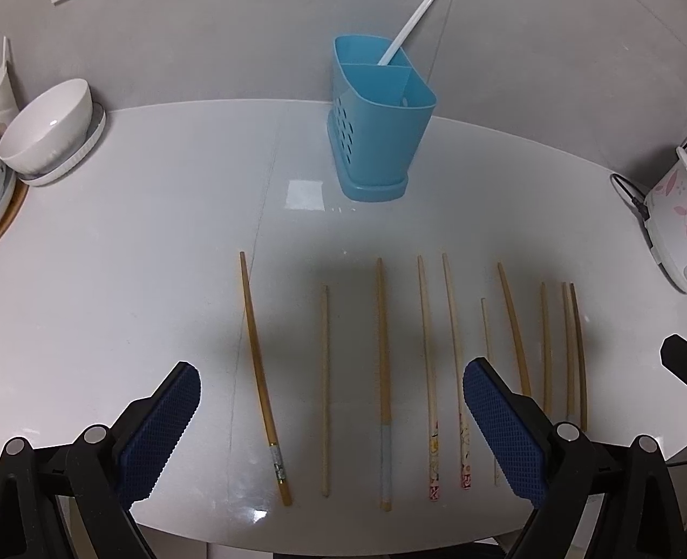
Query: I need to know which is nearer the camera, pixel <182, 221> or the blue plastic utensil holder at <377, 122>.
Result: blue plastic utensil holder at <377, 122>
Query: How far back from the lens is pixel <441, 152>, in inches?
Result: 16.9
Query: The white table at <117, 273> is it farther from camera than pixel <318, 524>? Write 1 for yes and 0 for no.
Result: 1
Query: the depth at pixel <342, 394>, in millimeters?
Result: 277
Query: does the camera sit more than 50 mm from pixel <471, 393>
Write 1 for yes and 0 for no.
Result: 1
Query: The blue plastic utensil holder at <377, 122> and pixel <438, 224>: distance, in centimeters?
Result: 14.5
